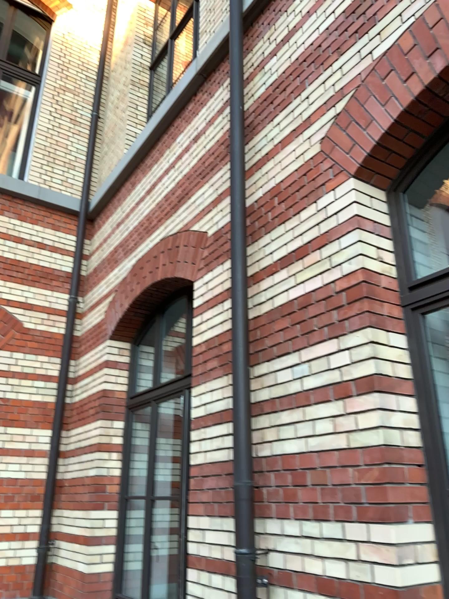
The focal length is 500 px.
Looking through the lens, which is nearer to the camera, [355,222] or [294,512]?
[294,512]

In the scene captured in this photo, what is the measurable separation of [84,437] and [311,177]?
3.21 meters

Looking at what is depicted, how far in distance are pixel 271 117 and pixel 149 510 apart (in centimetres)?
347

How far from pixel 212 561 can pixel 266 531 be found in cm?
53

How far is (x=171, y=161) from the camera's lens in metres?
4.47

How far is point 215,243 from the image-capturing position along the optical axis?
3434mm

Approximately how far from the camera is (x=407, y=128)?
236cm

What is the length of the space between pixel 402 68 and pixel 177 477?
2.99m

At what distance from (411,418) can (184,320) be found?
226cm

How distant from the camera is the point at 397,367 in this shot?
217cm

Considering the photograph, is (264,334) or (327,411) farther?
(264,334)

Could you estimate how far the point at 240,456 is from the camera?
2441 mm

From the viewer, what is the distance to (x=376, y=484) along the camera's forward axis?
1.99 meters

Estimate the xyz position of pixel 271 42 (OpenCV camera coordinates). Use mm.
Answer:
(324, -1705, 3389)

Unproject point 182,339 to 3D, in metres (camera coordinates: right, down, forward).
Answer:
(-0.33, 0.37, 4.01)

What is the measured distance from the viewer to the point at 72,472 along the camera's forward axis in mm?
4434

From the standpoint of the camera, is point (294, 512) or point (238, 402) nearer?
point (294, 512)

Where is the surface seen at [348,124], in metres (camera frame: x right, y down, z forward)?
(0.64, -0.86, 2.54)

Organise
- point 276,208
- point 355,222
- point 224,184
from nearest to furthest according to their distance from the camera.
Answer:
point 355,222, point 276,208, point 224,184

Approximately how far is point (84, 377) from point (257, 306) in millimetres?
2585

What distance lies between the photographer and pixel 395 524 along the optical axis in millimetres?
1934

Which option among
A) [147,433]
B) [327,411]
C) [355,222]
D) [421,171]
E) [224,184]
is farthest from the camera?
[147,433]

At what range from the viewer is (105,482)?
14.8ft
